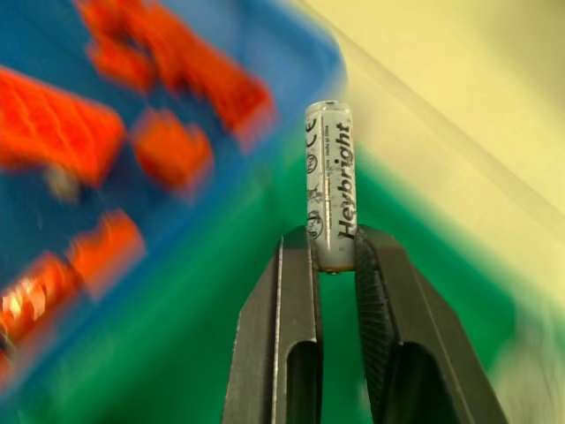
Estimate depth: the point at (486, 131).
I'd estimate 23.3 centimetres.

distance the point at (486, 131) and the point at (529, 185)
approx 4.4 centimetres

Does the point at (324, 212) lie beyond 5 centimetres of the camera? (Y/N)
Y

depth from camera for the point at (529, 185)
It's roughly 22.4 centimetres from the lens.

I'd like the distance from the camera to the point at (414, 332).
5.9 centimetres from the camera.

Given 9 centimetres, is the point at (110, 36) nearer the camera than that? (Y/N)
N

